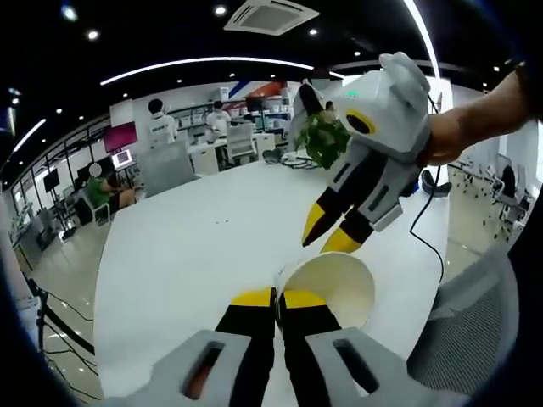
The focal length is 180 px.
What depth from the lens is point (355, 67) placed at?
12.496 feet

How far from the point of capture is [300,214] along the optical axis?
1.880 feet

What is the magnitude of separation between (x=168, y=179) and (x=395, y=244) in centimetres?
154.1

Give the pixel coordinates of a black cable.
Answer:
[411,231]

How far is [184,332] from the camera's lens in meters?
0.239

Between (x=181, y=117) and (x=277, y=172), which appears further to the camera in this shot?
(x=181, y=117)

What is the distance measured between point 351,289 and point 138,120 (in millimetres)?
4583

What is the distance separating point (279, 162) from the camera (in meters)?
1.161

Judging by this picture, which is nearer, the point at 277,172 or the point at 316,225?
the point at 316,225

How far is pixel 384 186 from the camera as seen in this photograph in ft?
0.454

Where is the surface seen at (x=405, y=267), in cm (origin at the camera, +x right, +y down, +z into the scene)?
(30.0, 14.7, 31.6)

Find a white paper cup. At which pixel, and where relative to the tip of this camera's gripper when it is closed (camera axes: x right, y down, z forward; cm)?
[334, 284], offset (4.4, 0.6, -1.2)

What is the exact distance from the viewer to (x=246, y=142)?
2.933 m

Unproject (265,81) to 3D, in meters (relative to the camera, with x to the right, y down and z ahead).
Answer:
(-0.342, -3.789, 4.637)

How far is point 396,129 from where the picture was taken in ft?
0.310

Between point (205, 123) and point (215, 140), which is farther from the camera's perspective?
point (205, 123)

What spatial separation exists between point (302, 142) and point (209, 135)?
9.752 feet

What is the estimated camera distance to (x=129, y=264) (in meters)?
0.399

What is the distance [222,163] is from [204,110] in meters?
2.090

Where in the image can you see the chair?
(470, 330)
